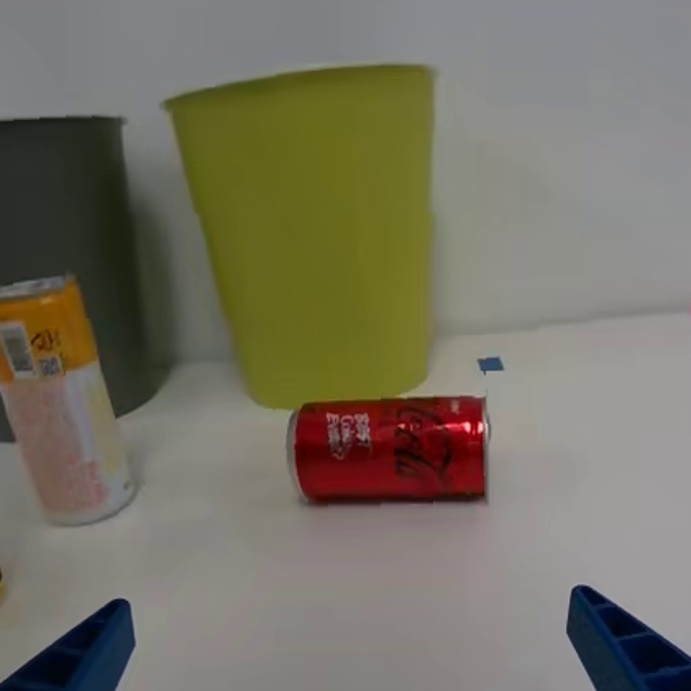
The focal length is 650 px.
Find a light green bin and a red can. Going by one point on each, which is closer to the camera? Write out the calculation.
Light green bin: at (314, 228), depth: about 43.4 cm
Red can: at (391, 447), depth: about 32.7 cm
Compare the depths: 32.7 < 43.4
Closer to the camera: red can
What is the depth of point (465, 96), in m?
0.56
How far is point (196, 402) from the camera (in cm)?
54.7
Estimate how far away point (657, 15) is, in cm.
53.7
